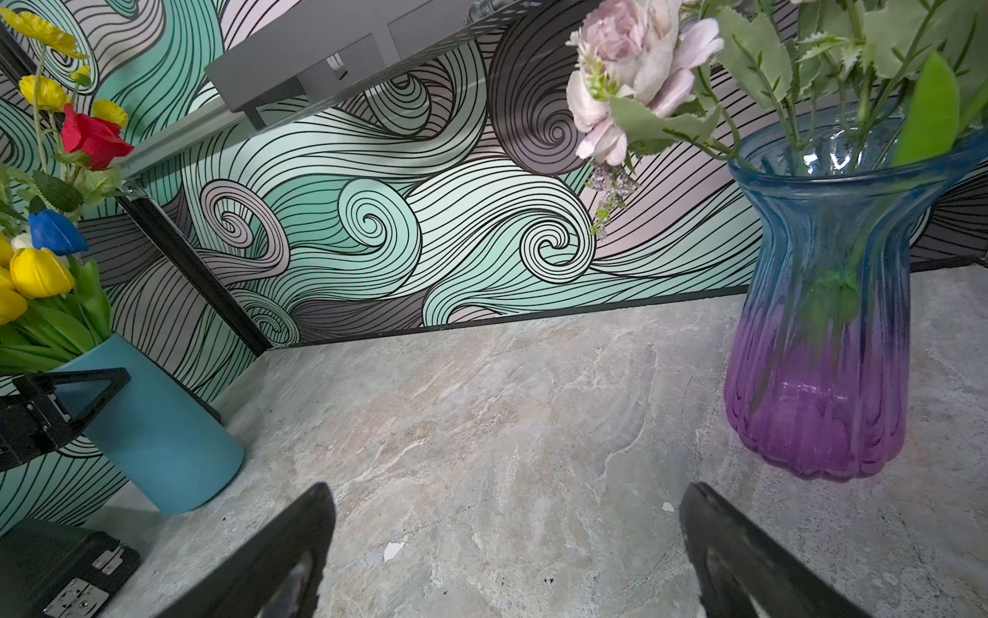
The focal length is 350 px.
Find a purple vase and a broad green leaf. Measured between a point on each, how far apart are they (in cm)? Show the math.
Purple vase: at (818, 372), depth ≈ 22.3 cm
Broad green leaf: at (753, 56), depth ≈ 20.2 cm
Gap in the image plane ≈ 18.5 cm
Depth gap = 22.3 − 20.2 = 2.1 cm
Total distance = √(gap in the image plane² + depth gap²) = √(18.5² + 2.1²) = 18.6 cm
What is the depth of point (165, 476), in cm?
41.8
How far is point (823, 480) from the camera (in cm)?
26.6
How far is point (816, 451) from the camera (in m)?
0.24
